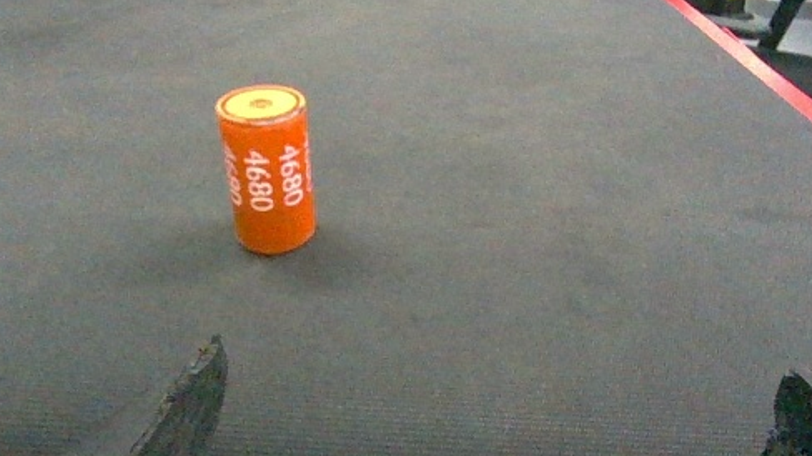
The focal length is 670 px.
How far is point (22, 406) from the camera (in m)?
0.280
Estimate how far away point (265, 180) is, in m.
0.343
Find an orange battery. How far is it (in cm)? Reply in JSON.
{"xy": [263, 115], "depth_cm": 33.1}
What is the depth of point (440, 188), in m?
0.441
